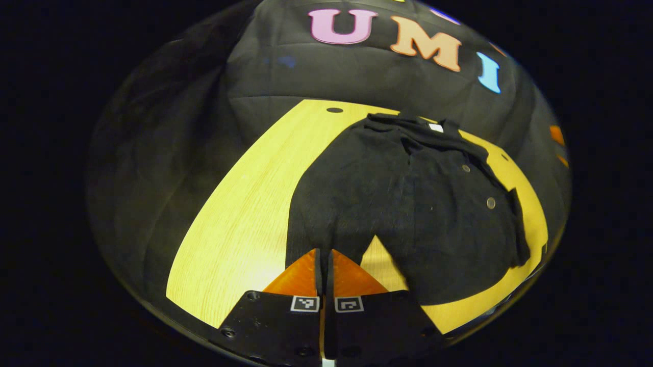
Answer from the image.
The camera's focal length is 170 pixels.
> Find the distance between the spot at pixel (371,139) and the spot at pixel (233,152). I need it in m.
0.662 m.
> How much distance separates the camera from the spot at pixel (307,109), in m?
0.432 m.
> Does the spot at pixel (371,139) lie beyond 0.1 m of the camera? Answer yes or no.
Yes.
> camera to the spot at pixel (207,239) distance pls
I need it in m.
0.141 m.
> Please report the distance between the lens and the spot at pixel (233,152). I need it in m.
0.670 m.
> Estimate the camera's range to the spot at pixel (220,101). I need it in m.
0.502 m.
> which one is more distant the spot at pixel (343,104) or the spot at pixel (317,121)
The spot at pixel (343,104).
